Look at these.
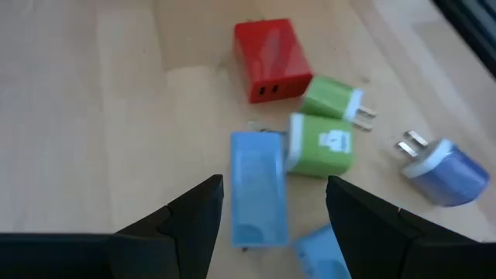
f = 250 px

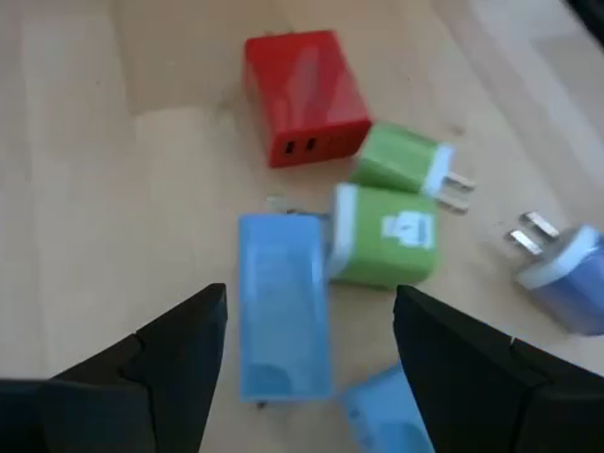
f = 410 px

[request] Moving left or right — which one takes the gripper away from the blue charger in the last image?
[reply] left
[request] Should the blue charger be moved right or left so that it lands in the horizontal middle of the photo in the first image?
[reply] left
